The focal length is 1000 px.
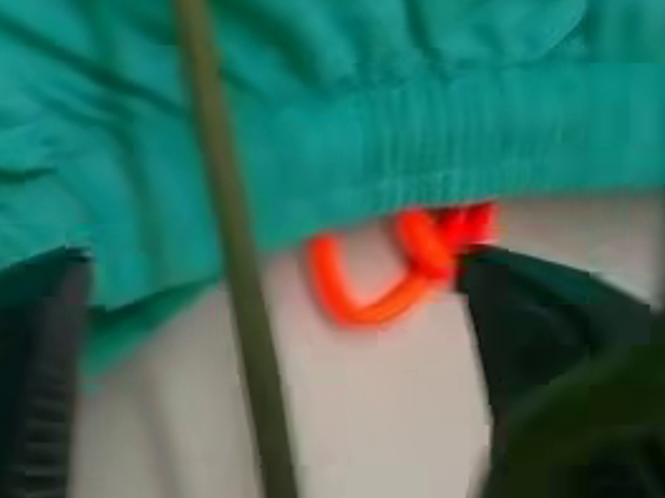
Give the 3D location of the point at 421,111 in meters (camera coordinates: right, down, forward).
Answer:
(0.015, -0.024, 0.174)

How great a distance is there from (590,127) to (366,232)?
0.153 feet

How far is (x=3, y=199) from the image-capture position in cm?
13.3

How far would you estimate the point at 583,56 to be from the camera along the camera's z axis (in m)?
0.189

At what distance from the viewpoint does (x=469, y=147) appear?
17.9cm

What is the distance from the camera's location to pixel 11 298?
0.085 metres

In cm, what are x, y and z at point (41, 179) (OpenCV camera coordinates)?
(-4.1, -1.0, 13.6)

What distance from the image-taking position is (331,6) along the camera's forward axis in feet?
0.530

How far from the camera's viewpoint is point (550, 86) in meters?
0.186

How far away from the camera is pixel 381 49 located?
6.59 inches

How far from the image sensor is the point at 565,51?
187mm

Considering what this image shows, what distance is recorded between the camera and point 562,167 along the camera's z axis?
0.624 ft

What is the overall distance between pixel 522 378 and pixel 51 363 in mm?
41

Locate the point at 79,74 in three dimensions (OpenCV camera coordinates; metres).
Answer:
(-0.038, -0.026, 0.143)
